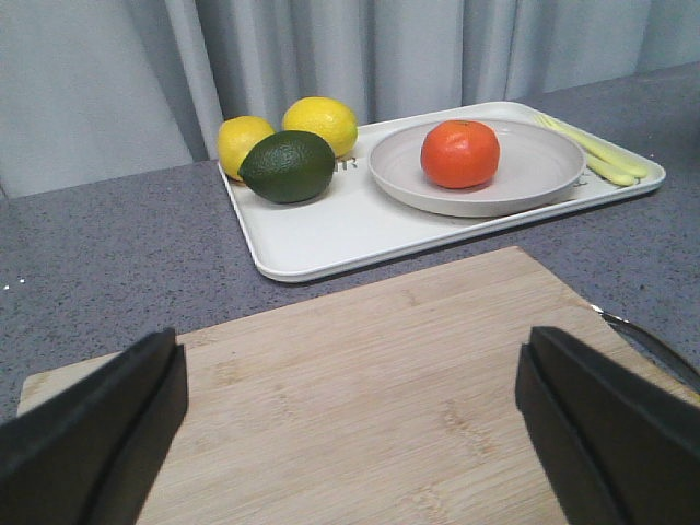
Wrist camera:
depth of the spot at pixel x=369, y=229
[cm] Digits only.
45.3
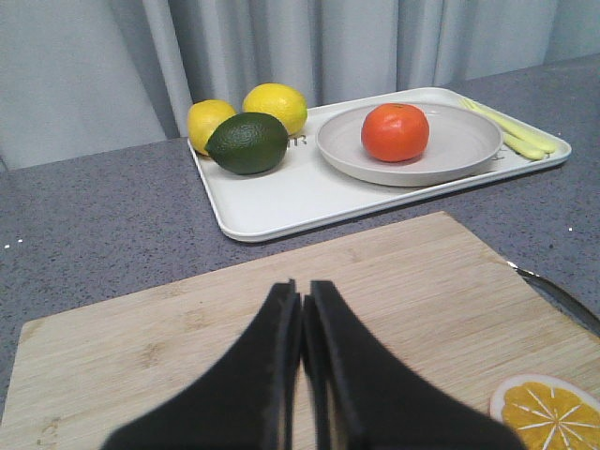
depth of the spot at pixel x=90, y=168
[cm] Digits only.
54.9
